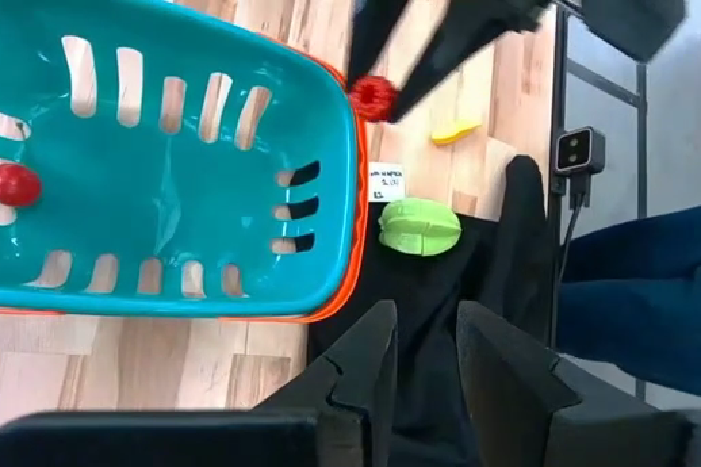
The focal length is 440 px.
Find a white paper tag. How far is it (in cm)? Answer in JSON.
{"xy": [386, 173], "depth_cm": 40.1}
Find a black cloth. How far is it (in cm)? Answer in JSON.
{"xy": [494, 271], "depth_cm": 41.1}
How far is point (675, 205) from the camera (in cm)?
229.0
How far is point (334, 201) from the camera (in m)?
0.295
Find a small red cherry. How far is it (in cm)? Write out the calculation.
Position in the image: (14, 182)
Edge pixels: (9, 204), (19, 165)
Size in pixels = √((19 − 9)² + (204 − 165)²) = 40 px
Actual size ≈ 2.4 cm
Distance = focal length × actual size / size in pixels = 440 × 2.4 / 40 = 26.4 cm
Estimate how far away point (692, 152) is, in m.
2.438
